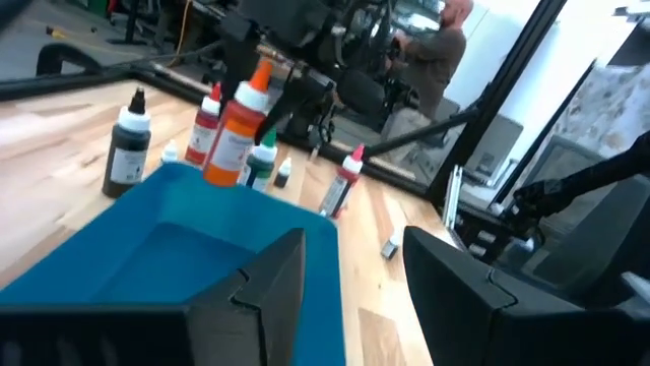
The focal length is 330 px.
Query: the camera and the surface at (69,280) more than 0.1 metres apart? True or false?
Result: True.
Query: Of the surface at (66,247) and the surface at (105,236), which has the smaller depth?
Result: Looking at the surface at (66,247) and the surface at (105,236), what sits nearer the lens is the surface at (66,247).
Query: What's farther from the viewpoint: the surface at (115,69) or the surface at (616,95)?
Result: Depth comparison of the surface at (115,69) and the surface at (616,95): the farther is the surface at (616,95).
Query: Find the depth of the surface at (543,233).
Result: The z-distance from the camera to the surface at (543,233) is 0.863 metres.
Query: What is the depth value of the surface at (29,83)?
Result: In camera coordinates, the surface at (29,83) has a depth of 0.458 metres.
